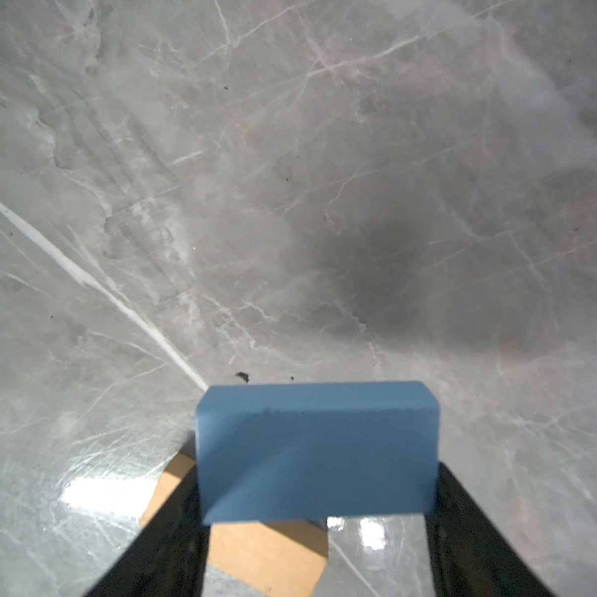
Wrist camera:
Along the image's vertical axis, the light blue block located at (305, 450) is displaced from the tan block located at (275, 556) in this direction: up.
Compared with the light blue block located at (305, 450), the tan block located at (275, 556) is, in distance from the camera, farther.
